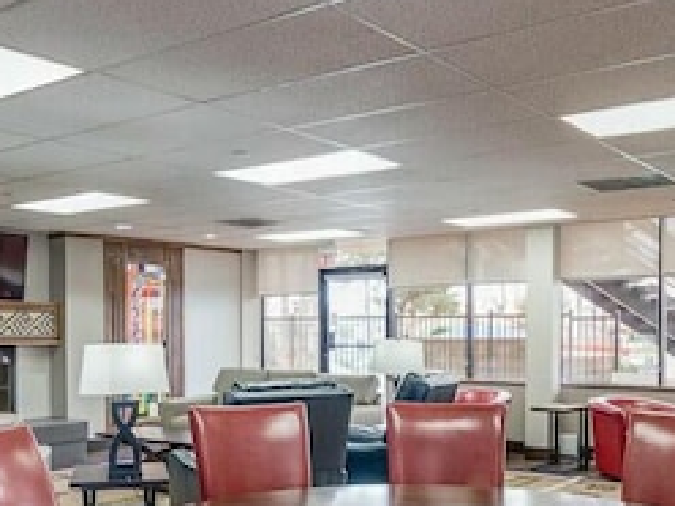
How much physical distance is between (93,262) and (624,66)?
711cm

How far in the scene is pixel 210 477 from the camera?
9.49 feet

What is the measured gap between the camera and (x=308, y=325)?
1106cm

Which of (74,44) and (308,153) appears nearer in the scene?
(74,44)

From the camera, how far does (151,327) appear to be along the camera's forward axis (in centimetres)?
997

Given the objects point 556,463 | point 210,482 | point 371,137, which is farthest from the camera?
point 556,463

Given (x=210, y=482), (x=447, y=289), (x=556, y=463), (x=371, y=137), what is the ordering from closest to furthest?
(x=210, y=482), (x=371, y=137), (x=556, y=463), (x=447, y=289)

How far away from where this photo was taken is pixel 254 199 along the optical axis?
271 inches

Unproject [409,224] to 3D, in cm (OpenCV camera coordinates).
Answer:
(74, -26, 858)

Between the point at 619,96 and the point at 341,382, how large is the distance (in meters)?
5.25

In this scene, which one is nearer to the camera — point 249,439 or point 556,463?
point 249,439

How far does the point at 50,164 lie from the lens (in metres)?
5.46

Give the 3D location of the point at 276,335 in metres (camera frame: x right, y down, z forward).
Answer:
(-0.83, 1.16, 11.34)

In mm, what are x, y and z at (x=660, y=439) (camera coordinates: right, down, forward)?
(1085, 632, 2768)

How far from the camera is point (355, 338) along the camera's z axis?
1061 cm

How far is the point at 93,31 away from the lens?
309 centimetres

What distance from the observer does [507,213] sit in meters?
7.84

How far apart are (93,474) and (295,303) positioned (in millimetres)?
6587

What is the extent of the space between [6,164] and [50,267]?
4.00 metres

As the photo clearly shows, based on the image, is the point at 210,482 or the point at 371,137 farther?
the point at 371,137

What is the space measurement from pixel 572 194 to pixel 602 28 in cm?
375

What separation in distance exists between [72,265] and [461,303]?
4421 millimetres

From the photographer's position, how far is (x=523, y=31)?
3.12 m
